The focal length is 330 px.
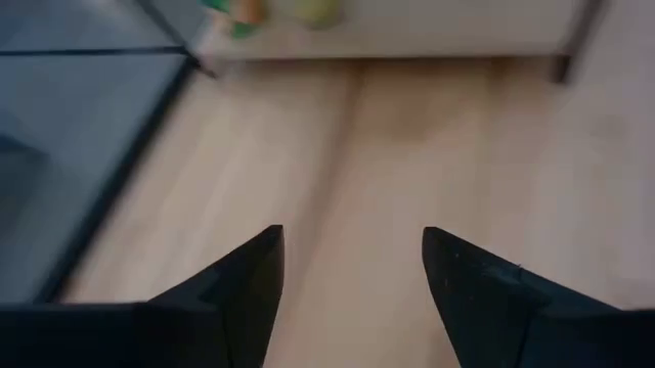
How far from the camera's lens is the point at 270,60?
422mm

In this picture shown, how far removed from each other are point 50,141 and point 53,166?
27.0 centimetres

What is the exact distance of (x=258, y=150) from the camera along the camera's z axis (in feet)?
1.180

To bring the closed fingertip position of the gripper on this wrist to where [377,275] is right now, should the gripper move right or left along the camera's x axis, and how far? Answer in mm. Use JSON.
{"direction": "right", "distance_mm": 27}

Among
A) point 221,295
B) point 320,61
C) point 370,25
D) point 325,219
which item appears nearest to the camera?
point 221,295

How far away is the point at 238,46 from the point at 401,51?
19.7 centimetres

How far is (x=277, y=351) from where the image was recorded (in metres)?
0.258

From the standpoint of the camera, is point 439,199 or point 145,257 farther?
point 145,257

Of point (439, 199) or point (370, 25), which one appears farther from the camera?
point (370, 25)

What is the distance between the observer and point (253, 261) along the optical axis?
7.7cm

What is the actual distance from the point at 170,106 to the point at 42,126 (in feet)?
8.745

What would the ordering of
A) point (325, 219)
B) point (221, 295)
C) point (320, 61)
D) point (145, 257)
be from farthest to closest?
point (320, 61), point (145, 257), point (325, 219), point (221, 295)

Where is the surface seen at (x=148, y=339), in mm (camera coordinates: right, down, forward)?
(-20, 17, 37)

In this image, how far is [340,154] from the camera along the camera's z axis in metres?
0.320

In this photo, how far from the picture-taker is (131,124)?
200.9 centimetres

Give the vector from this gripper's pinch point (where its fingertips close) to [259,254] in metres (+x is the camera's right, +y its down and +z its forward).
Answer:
(-0.027, -0.003, -0.028)

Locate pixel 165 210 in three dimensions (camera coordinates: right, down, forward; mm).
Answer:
(-184, 25, 369)

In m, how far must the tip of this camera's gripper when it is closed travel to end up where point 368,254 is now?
0.164

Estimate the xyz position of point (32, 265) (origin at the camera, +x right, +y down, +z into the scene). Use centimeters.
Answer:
(-155.6, 40.5, 171.5)

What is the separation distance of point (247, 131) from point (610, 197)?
33.5 centimetres

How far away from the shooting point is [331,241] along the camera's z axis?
284 millimetres

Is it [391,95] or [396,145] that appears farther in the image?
[391,95]

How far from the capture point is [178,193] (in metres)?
0.373

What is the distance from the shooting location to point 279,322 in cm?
26.8

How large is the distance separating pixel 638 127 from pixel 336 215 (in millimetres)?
237

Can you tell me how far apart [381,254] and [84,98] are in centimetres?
283.7

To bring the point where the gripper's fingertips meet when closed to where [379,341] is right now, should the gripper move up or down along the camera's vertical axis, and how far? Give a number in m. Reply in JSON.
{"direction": "down", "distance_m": 0.092}
